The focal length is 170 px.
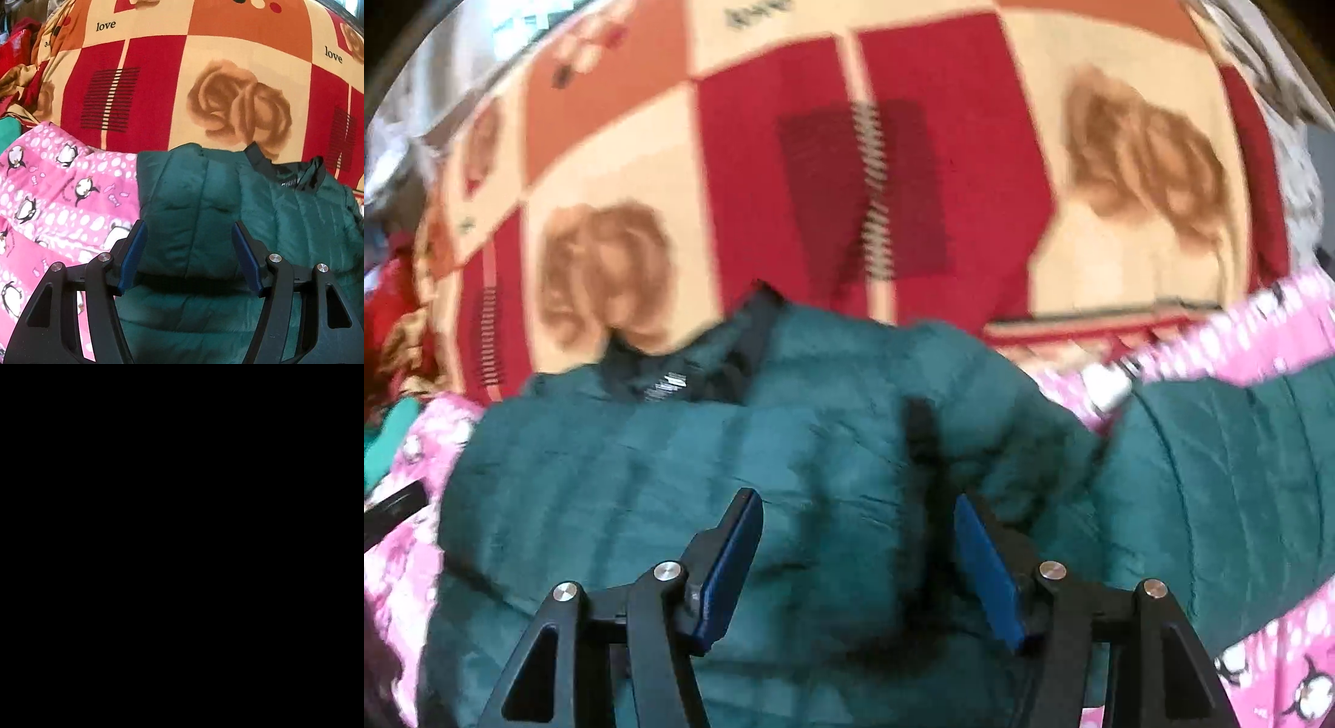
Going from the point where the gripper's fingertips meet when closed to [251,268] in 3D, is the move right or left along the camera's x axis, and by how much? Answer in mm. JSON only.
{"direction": "right", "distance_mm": 30}

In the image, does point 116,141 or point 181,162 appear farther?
point 116,141

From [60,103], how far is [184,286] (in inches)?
17.16

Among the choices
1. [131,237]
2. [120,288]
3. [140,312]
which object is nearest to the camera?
[120,288]

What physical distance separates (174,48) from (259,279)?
36.2 cm

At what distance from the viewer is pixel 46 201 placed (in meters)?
0.214

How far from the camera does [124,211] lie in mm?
220

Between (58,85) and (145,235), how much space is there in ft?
1.403

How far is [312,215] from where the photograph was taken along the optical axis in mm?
201

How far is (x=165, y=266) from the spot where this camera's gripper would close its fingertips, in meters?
0.048

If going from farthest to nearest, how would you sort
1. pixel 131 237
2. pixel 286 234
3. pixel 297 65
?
pixel 297 65 > pixel 286 234 > pixel 131 237

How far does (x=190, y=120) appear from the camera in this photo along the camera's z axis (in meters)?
0.292

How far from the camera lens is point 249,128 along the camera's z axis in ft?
0.927

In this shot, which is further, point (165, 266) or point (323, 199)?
point (323, 199)

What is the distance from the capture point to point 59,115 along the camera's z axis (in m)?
0.309

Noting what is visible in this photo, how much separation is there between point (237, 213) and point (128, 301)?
149 millimetres

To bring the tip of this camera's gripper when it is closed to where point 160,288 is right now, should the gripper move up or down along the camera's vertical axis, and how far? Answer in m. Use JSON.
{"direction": "down", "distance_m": 0.064}

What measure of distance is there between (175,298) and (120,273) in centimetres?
9.7

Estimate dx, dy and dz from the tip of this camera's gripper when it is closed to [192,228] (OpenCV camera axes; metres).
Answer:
(0.006, 0.010, 0.039)

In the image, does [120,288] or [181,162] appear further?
[181,162]

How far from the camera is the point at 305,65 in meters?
0.219

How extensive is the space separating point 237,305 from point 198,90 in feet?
1.050

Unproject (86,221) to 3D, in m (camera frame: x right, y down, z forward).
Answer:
(-0.126, 0.051, 0.200)

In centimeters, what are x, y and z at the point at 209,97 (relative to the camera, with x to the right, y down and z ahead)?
(4.6, -14.7, 27.6)

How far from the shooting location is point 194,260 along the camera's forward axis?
0.483ft

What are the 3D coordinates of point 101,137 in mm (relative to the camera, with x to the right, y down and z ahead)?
(-164, -91, 318)

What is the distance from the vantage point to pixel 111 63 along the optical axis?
11.23 inches
